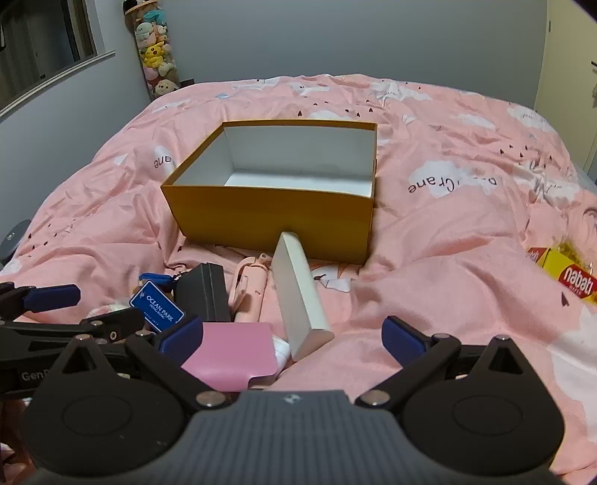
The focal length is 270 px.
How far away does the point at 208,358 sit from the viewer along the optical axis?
240mm

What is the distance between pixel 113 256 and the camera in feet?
1.072

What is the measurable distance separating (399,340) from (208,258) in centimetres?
33.2

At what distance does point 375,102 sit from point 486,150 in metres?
0.334

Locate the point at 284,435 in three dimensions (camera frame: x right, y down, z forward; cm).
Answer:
(-0.2, 3.5, 4.4)

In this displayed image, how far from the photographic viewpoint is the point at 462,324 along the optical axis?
179 mm

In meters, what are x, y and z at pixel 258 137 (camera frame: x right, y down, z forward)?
(-0.071, -0.216, 0.501)

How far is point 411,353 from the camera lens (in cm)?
10.1

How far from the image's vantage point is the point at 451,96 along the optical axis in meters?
0.786

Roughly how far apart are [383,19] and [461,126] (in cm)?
150.8

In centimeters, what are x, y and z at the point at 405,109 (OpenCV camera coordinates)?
(31.2, -39.7, 67.4)

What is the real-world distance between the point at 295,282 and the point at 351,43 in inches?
79.98

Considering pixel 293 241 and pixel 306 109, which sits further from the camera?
pixel 306 109

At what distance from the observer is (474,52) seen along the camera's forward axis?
1.387m

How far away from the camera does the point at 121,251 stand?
13.40 inches

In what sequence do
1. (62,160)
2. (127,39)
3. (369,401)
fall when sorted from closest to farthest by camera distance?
1. (369,401)
2. (62,160)
3. (127,39)

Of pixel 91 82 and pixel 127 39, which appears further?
pixel 127 39

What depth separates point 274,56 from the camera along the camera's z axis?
1710 millimetres

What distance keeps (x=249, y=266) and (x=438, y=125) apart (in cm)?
63.3

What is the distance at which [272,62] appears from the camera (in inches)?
68.85

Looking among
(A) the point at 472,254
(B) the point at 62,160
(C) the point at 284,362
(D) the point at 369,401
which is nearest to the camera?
(D) the point at 369,401

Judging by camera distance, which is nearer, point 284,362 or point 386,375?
point 386,375

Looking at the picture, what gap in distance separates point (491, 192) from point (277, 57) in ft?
6.477
